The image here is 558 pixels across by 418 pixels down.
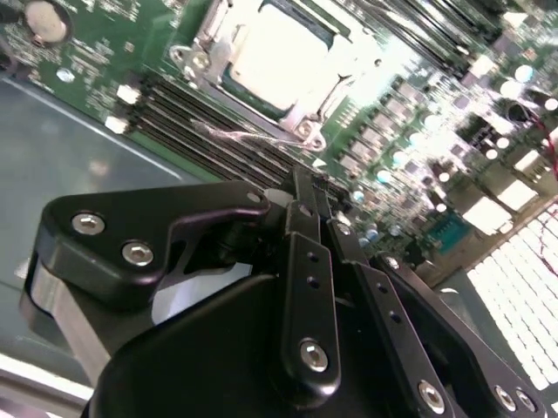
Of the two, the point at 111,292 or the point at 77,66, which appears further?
the point at 77,66

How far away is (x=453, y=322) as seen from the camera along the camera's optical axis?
0.098 metres

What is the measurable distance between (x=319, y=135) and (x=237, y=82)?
0.187 feet

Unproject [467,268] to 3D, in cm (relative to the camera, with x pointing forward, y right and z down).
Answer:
(21.2, 11.7, 3.8)

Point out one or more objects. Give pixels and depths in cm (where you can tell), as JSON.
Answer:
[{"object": "thin wire", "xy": [248, 137]}, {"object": "cpu", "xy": [279, 51], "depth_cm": 18.0}]

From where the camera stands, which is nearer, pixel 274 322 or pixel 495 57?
pixel 274 322

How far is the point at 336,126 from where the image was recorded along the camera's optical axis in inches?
8.14

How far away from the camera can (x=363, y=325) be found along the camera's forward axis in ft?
0.279

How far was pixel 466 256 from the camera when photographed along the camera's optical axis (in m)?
0.216

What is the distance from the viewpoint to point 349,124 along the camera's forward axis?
206mm

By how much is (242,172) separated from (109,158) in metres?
0.079

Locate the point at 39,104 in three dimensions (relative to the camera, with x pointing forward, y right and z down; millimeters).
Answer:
(198, -138, -60)

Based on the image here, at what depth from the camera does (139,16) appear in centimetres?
18.2

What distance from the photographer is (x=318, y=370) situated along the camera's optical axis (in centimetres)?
6.2

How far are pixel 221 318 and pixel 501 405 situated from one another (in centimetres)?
6.4

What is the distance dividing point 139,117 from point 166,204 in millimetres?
136

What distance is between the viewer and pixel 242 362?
0.211 feet

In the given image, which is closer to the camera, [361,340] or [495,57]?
[361,340]
